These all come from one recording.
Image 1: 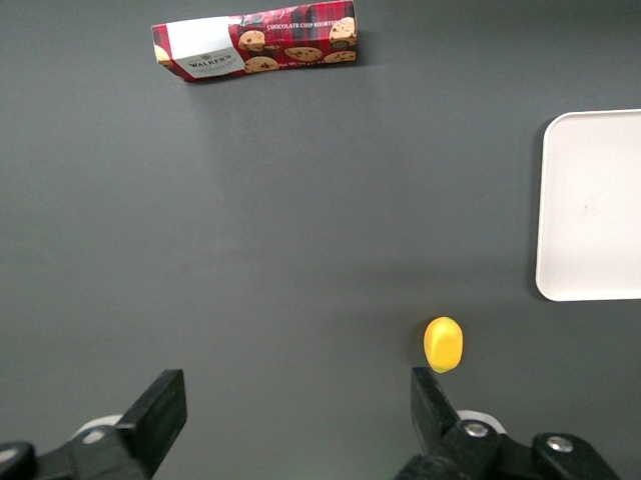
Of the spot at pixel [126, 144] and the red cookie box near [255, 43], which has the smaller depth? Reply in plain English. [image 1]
Out of the spot at pixel [126, 144] and the red cookie box near [255, 43], closest to the camera is the red cookie box near [255, 43].
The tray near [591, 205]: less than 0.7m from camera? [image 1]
yes
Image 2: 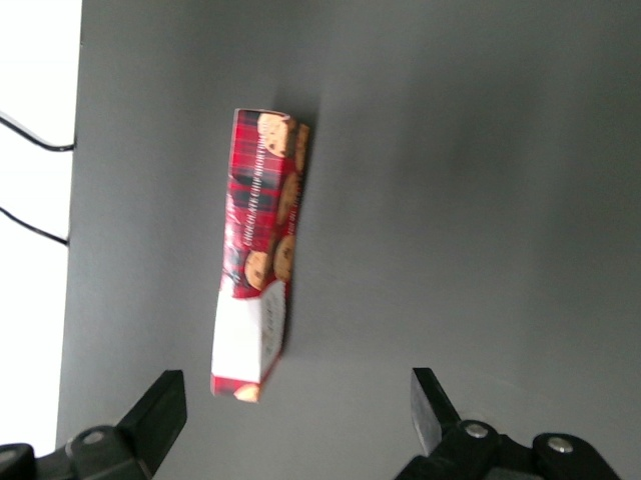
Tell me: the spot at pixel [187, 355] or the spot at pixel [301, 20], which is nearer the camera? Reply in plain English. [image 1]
Comparing the spot at pixel [187, 355] with the spot at pixel [301, 20], the nearer to the camera is the spot at pixel [301, 20].
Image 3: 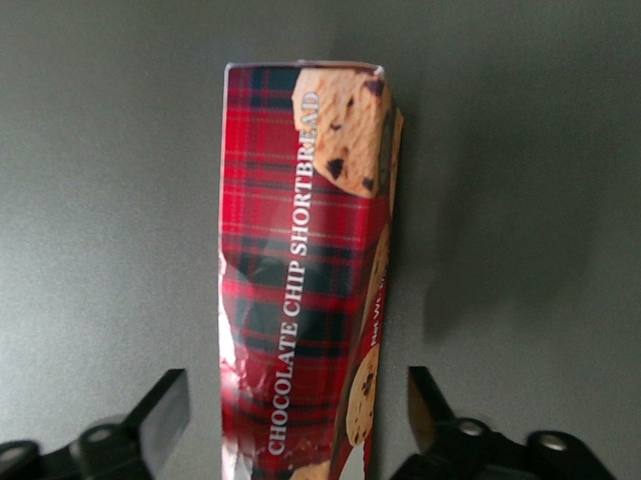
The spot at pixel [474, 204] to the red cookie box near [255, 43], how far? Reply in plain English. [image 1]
The distance of the spot at pixel [474, 204] from the red cookie box near [255, 43] is about 0.356m.
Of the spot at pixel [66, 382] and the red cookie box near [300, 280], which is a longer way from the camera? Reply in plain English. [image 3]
Of the two, the spot at pixel [66, 382] and the red cookie box near [300, 280], the farther is the spot at pixel [66, 382].
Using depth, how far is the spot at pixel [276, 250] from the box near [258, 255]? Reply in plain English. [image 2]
A straight line from the spot at pixel [276, 250] to the box near [258, 255] would be 0.048m long.
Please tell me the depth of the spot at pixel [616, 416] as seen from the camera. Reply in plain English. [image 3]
The image puts the spot at pixel [616, 416] at a depth of 0.168m.
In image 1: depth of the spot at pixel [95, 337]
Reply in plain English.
The camera sees the spot at pixel [95, 337] at a depth of 0.601m.
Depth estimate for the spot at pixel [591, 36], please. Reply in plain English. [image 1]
The depth of the spot at pixel [591, 36] is 0.508m.
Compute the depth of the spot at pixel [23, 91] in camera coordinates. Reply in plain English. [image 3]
Looking through the camera, the spot at pixel [23, 91] is about 0.211m away.
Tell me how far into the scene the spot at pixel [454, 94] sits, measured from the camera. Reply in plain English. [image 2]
The distance between the camera and the spot at pixel [454, 94] comes out to 0.346m.
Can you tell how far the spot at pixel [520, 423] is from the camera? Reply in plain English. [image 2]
Measured from the camera, the spot at pixel [520, 423] is 0.393m away.
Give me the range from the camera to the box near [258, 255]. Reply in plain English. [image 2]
From where the picture was taken, the box near [258, 255] is about 0.301m away.
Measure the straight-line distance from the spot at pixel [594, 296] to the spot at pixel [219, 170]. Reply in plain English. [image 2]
The segment joining the spot at pixel [594, 296] and the spot at pixel [219, 170] has a length of 0.378m.
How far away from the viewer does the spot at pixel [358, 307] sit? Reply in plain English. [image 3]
From where the picture was taken, the spot at pixel [358, 307] is about 0.107m away.
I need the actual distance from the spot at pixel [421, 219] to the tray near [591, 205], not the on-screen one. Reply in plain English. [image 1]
Straight-line distance, the spot at pixel [421, 219] to the tray near [591, 205]: 0.238m.
